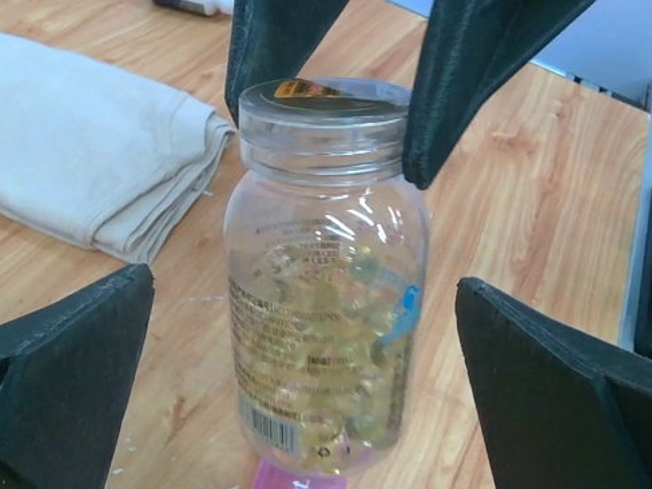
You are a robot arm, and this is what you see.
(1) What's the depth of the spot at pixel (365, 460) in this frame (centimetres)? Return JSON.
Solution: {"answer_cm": 12.7}
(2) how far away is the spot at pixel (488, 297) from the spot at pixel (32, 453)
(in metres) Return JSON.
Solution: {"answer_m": 0.100}
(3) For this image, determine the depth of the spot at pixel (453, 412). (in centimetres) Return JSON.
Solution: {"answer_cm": 29.4}
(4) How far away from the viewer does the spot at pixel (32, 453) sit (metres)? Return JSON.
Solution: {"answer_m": 0.087}
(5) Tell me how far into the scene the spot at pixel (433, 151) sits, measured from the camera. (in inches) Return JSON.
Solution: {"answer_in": 4.1}
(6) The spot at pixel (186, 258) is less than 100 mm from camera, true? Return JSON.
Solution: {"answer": false}
